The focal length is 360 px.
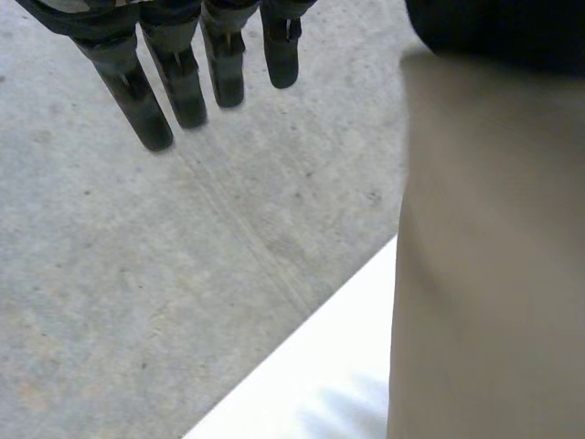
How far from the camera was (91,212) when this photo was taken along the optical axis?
44.9cm

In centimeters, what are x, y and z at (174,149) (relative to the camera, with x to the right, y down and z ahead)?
(-16.6, -10.2, 49.7)

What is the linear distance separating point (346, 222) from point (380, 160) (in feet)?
0.433

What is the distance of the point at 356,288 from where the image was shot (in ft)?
1.663

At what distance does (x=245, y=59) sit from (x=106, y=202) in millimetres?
299

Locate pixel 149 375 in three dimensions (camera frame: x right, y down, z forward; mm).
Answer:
(-179, 190, 442)

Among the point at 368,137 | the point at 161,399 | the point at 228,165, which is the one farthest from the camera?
the point at 368,137

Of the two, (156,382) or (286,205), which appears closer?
(156,382)

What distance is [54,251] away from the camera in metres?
0.428

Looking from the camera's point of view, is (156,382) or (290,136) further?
(290,136)

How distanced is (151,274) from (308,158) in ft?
0.944

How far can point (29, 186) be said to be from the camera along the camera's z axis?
16.92 inches

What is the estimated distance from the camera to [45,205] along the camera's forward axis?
0.432 meters

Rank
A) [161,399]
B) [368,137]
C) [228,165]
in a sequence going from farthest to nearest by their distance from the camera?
[368,137] → [228,165] → [161,399]

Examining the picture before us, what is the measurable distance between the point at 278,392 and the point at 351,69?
52.6cm

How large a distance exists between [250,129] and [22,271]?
0.344 meters

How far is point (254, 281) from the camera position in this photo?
1.664 feet

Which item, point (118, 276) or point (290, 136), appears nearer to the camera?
point (118, 276)

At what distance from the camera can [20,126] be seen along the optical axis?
437 millimetres

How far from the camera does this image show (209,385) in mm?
464

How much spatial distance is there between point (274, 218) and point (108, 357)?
10.97 inches

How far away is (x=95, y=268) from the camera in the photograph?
0.440 m

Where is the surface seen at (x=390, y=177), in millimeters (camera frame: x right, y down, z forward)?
(168, -77, 619)
